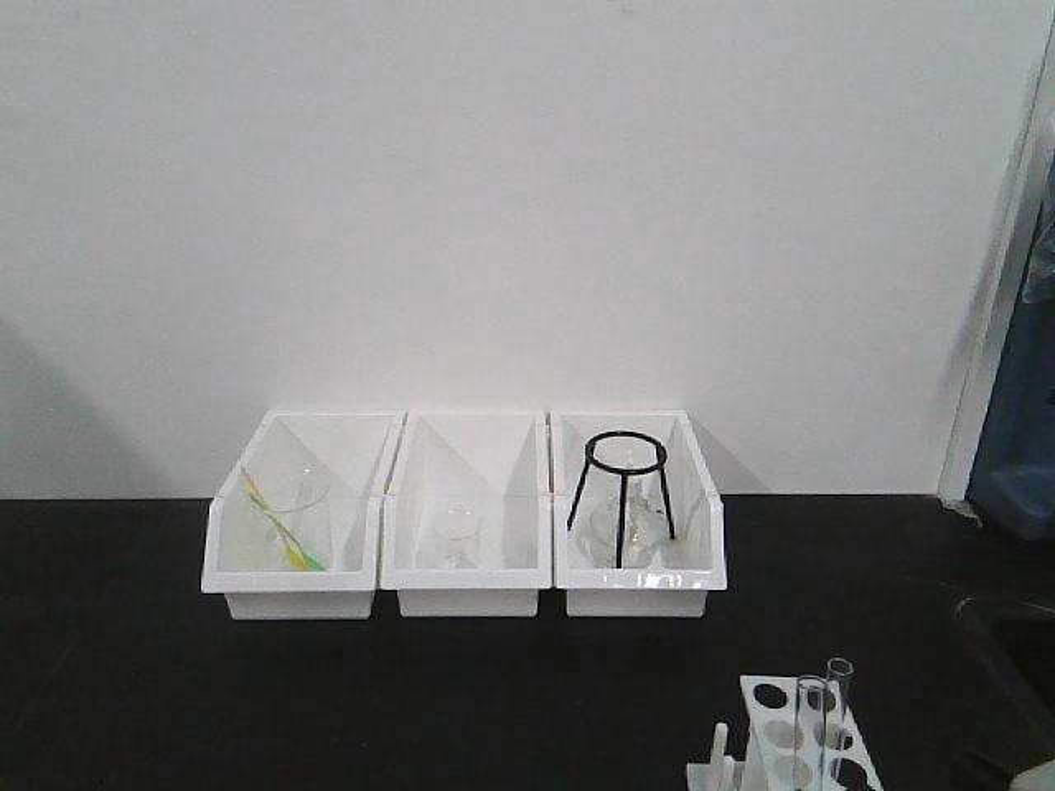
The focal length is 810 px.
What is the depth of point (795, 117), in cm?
79.4
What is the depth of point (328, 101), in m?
0.782
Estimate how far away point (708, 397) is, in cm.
90.8
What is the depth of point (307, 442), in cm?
91.4
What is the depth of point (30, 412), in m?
0.907
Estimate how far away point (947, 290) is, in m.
0.864
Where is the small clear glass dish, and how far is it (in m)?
(454, 533), 0.874 m
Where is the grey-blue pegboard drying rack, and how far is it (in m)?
(1011, 490), 0.885 m
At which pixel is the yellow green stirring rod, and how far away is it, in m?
(294, 552), 0.837 m
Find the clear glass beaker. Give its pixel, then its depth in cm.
(297, 493), 92.5 cm
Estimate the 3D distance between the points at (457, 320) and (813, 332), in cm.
38.8
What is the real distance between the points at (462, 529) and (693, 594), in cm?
26.5
